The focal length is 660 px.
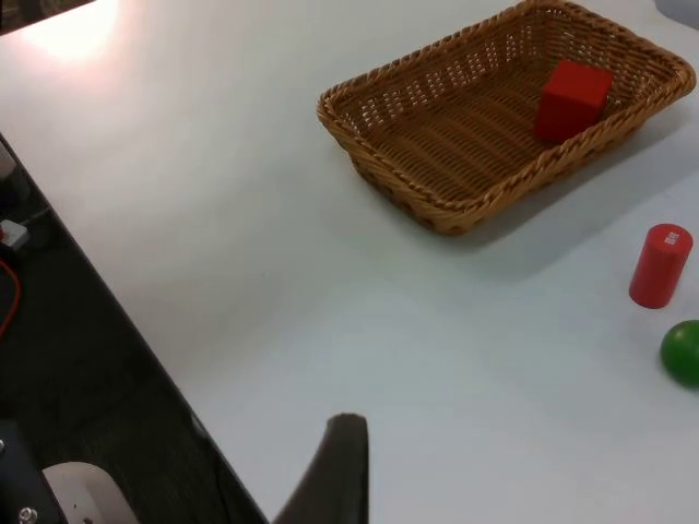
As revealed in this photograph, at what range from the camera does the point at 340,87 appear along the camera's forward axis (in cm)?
58.4

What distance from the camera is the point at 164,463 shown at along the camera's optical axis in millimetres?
1281

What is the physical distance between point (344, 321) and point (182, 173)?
0.239 m

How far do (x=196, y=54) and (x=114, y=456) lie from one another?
84.6cm

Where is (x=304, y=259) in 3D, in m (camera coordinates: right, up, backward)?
(-0.036, 0.018, -0.539)

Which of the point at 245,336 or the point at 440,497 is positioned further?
the point at 245,336

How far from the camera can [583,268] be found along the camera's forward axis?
1.692ft

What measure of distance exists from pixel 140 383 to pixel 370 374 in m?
1.059

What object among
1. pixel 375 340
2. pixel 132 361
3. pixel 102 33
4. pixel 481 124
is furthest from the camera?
pixel 132 361

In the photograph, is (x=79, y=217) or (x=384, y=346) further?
(x=79, y=217)

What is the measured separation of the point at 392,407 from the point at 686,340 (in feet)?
0.627

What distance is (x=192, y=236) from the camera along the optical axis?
566mm

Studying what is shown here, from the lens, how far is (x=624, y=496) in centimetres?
39.6

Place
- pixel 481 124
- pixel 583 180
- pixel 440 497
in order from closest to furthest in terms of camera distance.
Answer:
pixel 440 497 < pixel 583 180 < pixel 481 124

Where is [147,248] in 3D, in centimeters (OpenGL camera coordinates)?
(-16.7, 2.7, -55.8)

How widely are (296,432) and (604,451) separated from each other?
0.193 metres

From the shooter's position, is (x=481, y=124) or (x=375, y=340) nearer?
(x=375, y=340)

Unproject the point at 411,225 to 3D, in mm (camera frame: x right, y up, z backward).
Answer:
(53, 47, -559)

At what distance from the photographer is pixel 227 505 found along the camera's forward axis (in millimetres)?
1218

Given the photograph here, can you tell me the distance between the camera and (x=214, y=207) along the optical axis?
58.8cm

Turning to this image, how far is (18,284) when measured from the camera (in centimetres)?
161.1

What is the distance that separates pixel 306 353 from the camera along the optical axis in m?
0.476

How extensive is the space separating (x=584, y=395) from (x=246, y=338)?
0.779ft
